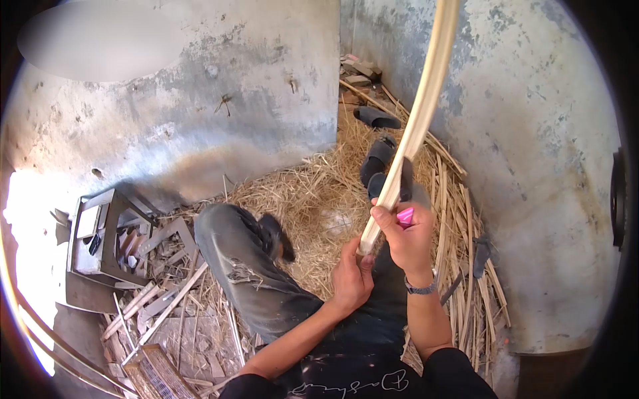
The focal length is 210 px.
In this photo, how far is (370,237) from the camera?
326 mm

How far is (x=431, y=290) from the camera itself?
27.0 centimetres

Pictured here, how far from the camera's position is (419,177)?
3.068ft

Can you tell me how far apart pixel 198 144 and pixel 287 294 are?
0.700 m

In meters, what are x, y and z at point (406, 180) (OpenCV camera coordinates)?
(0.112, -0.023, 0.228)

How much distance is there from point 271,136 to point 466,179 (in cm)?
103.6

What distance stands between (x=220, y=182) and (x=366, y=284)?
908mm

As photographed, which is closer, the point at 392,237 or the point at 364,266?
the point at 392,237

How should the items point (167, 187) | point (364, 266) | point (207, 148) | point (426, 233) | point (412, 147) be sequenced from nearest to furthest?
point (412, 147), point (426, 233), point (364, 266), point (207, 148), point (167, 187)

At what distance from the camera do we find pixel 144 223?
96.0 cm

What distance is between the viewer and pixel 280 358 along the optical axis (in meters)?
0.312

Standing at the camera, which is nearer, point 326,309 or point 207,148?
point 326,309

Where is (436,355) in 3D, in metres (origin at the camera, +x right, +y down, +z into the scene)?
(0.233, 0.294, 0.249)

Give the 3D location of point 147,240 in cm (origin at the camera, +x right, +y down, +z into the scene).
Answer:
(-100.3, 24.7, 92.8)

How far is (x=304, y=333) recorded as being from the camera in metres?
0.338

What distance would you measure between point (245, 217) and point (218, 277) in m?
0.137

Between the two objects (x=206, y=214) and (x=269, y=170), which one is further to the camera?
(x=269, y=170)

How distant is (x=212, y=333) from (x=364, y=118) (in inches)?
53.55

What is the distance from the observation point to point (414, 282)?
0.930ft

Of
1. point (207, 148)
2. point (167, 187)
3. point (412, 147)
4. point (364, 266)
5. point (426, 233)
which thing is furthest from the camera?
point (167, 187)

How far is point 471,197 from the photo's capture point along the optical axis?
88.9cm

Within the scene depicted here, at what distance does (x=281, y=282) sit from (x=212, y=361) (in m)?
0.762

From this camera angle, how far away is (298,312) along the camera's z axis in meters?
0.446
